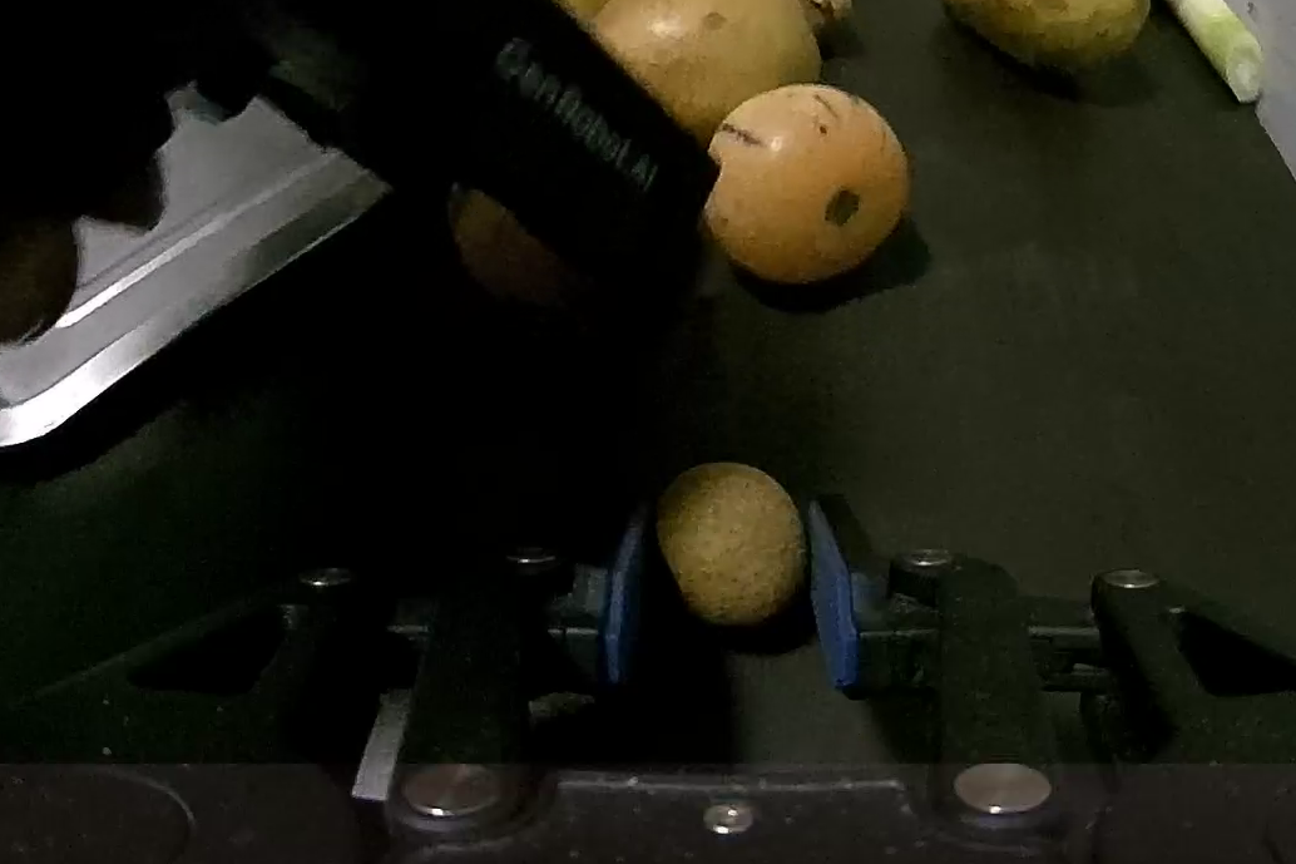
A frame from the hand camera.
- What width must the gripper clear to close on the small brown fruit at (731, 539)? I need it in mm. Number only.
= 22
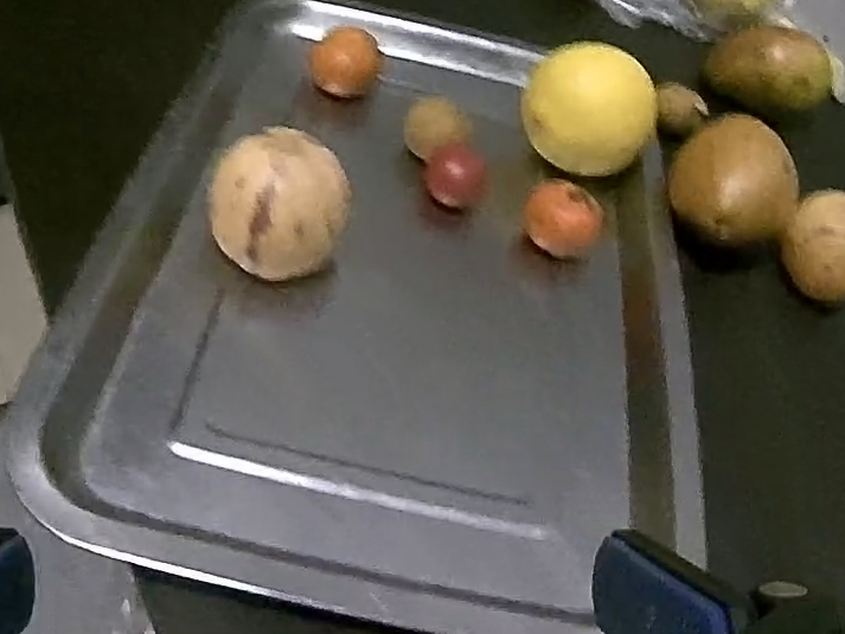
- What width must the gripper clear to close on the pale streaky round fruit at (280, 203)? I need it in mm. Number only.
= 47
